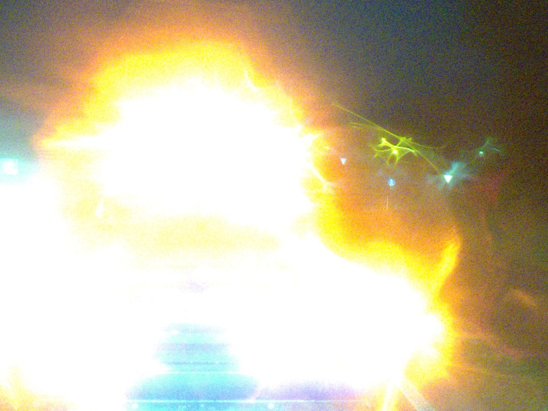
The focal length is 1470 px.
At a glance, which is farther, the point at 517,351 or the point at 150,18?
the point at 517,351

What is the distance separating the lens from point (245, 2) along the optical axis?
20.9 feet

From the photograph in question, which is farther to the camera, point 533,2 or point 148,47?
point 533,2

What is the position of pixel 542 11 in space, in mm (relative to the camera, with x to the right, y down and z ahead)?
(7010, -5043, 38486)

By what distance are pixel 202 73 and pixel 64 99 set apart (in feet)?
1.99

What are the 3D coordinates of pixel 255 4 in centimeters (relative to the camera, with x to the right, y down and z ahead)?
(-8, -86, 630)

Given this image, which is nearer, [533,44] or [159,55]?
[159,55]

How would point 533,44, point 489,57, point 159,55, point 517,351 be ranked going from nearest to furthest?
point 159,55, point 517,351, point 533,44, point 489,57

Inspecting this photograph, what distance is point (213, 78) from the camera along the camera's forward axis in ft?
20.9

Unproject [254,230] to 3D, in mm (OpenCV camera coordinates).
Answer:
(-85, 108, 6407)

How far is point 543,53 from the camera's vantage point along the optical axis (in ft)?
126

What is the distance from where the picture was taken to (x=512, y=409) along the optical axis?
9525mm

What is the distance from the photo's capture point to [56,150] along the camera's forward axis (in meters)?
6.48

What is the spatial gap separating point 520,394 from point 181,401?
4.19 meters

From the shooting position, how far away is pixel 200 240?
6423mm

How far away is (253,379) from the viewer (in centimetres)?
639

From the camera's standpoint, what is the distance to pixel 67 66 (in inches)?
254

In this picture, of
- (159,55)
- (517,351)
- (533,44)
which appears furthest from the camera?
(533,44)

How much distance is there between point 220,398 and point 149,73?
1.44 m

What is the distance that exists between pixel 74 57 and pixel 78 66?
0.16m

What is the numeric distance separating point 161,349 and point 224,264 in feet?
1.51

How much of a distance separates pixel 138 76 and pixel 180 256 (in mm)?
802

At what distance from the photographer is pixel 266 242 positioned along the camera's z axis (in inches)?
252
